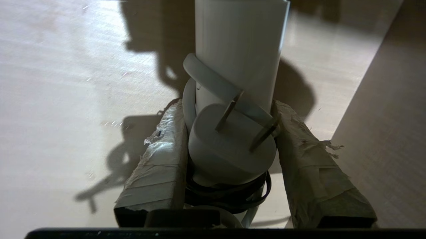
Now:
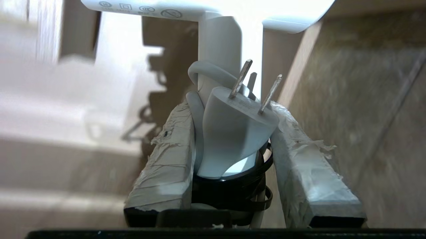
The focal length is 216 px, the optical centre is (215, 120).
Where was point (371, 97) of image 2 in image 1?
out of view
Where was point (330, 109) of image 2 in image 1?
out of view
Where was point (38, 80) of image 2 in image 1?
out of view
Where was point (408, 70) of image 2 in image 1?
out of view
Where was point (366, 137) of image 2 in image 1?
out of view
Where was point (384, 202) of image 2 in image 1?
out of view
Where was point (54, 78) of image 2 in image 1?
out of view
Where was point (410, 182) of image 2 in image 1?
out of view
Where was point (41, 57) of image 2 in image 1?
out of view
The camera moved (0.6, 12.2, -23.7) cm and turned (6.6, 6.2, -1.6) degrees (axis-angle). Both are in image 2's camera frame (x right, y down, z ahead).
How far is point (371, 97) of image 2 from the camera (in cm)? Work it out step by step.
Match in image 1: out of view, so can't triangulate
Estimated depth ≈ 26.5 cm
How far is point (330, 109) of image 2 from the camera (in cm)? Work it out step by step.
Match in image 1: out of view, so can't triangulate
Estimated depth ≈ 31.6 cm
